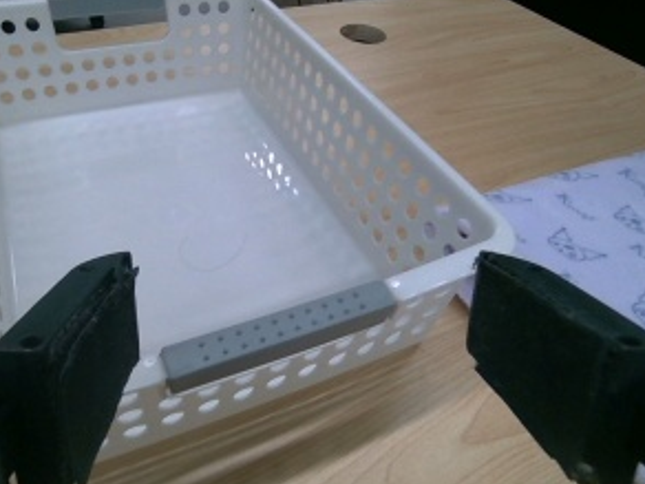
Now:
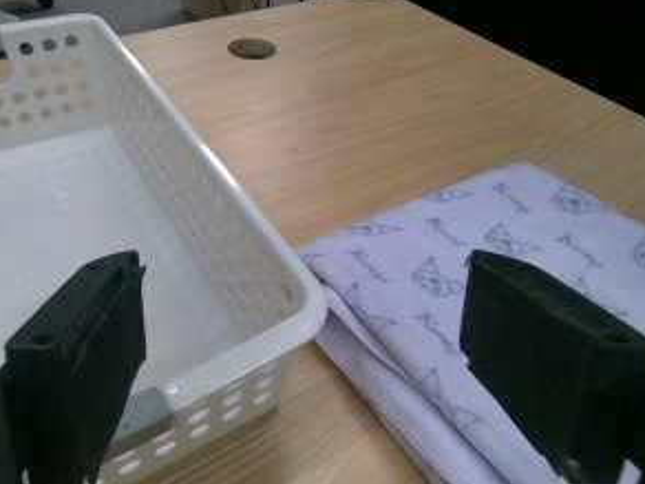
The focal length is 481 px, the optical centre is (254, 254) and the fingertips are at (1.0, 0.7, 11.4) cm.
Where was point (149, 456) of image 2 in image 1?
[324, 362]
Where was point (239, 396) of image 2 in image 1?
[407, 319]
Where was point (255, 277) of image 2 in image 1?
[420, 218]
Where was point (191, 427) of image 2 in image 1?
[364, 341]
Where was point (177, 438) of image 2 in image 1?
[349, 350]
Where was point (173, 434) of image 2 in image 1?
[351, 344]
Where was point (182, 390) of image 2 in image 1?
[404, 285]
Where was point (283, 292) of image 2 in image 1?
[458, 229]
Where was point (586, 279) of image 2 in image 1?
out of view
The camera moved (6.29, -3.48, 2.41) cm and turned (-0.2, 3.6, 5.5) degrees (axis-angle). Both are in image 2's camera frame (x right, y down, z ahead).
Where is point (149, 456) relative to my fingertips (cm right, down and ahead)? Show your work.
Same point in image 1: (324, 362)
Lens distortion: small
Corrected for the turn = (324, 362) rotated by (0.2, -3.6, -5.5) degrees = (303, 354)
Shift in x = 303 - 149 = 154 px
Pixels from centre = 303 - 254 = 49 px
Depth = (focal length * move right - pixels from centre * move ahead) / shift = (481 * 6.29 - 49 * 2.41) / 154 = (3025.49 - 118.09) / 154 = 2907.4 / 154 = 18.9 cm
Right of the camera = (x - centre x) * depth / focal length = (149 - 254) * 18.9 / 481 = -4.1 cm
Down from the camera = (y - centre y) * depth / focal length = (456 - 254) * 18.9 / 481 = 7.9 cm
Offset = (right, down, depth) - fingertips = (-4.1, 7.9, 18.9) - (1.0, 0.7, 11.4) = (-5.1, 7.2, 7.5) cm
Between the fingers? no
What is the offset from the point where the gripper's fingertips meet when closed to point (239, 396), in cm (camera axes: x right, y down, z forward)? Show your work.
Same point in image 1: (407, 319)
Lens distortion: small
Corrected for the turn = (407, 319) rotated by (0.2, -3.6, -5.5) degrees = (380, 303)
Shift in x = 380 - 239 = 141 px
Pixels from centre = 380 - 254 = 126 px
Depth = (focal length * move right - pixels from centre * move ahead) / shift = (481 * 6.29 - 126 * 2.41) / 141 = (3025.49 - 303.66) / 141 = 2721.83 / 141 = 19.3 cm
Right of the camera = (x - centre x) * depth / focal length = (239 - 254) * 19.3 / 481 = -0.6 cm
Down from the camera = (y - centre y) * depth / focal length = (396 - 254) * 19.3 / 481 = 5.7 cm
Offset = (right, down, depth) - fingertips = (-0.6, 5.7, 19.3) - (1.0, 0.7, 11.4) = (-1.6, 5.0, 7.9) cm
Between the fingers? no
